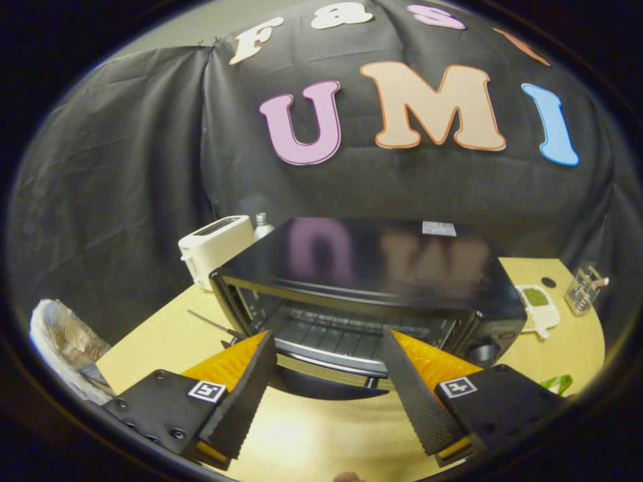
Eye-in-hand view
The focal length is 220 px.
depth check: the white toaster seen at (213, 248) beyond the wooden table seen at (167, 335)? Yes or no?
yes
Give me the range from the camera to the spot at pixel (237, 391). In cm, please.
I'd say 6.7 centimeters.
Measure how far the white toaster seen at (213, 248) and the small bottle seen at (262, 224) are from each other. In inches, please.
5.6 inches
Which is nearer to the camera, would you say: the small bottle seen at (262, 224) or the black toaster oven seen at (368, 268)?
The nearer one is the black toaster oven.
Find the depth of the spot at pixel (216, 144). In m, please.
Maybe 0.729 meters.
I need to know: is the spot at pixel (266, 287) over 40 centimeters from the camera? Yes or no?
no
